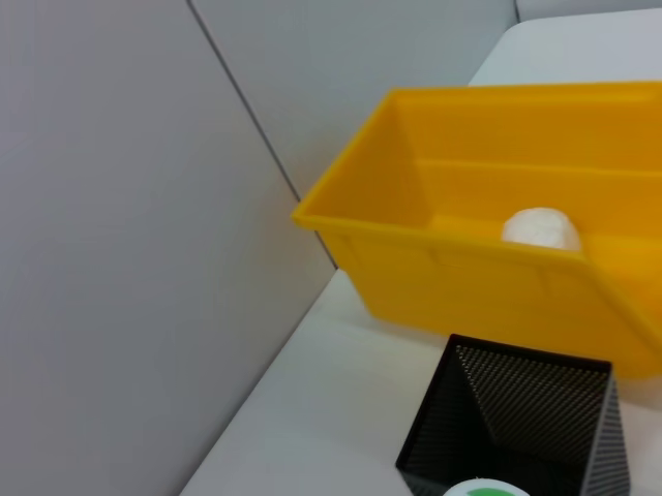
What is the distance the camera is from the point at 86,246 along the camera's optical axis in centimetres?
35.6

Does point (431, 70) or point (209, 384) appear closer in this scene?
point (209, 384)

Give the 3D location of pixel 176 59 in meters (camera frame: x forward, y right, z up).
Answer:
(0.384, -0.089, 0.116)

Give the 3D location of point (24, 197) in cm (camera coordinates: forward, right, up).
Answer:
(32.6, -15.3, 2.7)

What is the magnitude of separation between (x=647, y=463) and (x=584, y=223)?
172mm

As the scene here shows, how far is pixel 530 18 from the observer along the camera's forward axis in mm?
728

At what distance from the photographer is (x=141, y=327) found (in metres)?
0.39

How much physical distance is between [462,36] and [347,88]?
0.20 meters

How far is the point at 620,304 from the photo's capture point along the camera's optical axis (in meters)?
0.30

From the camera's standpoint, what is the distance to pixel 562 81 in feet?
1.97

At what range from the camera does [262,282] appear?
1.533ft

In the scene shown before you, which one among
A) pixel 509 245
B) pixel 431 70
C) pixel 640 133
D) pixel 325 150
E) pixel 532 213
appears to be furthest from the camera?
pixel 431 70

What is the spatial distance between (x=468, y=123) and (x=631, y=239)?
0.13m

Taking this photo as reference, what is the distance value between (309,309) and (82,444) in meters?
0.20

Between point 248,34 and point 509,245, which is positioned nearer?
point 509,245

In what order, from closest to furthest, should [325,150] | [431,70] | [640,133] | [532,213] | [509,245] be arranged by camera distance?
[509,245]
[640,133]
[532,213]
[325,150]
[431,70]

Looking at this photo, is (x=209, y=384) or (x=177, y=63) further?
(x=209, y=384)

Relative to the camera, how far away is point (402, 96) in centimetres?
45.5

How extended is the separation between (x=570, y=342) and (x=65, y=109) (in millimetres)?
302

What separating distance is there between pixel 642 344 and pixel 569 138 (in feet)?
0.48

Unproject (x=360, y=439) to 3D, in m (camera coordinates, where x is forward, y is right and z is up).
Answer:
(0.405, 0.023, -0.121)

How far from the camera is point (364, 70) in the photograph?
1.725ft

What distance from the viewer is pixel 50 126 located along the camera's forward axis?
1.085 ft
